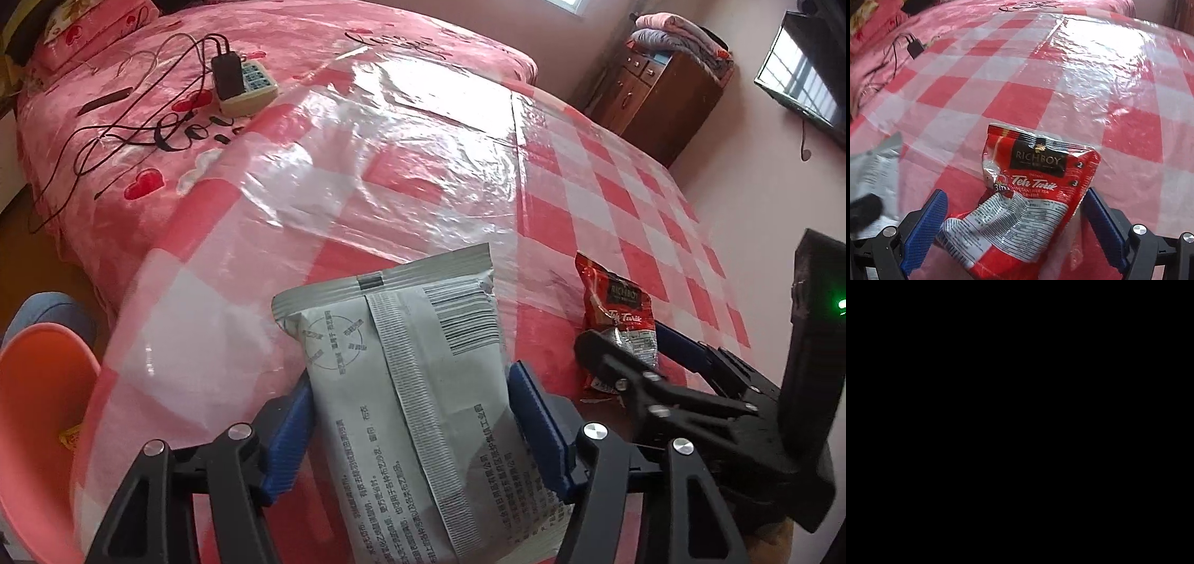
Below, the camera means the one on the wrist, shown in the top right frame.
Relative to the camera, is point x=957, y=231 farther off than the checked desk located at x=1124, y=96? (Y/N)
N
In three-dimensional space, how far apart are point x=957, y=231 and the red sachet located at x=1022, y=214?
3.6 centimetres
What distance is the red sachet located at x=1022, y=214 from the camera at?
9.9 centimetres
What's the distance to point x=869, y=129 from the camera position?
19.3 centimetres
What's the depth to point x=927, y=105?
20.8 centimetres
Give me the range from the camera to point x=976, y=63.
25.0 centimetres
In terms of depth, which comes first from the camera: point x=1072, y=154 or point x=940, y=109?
Point x=1072, y=154
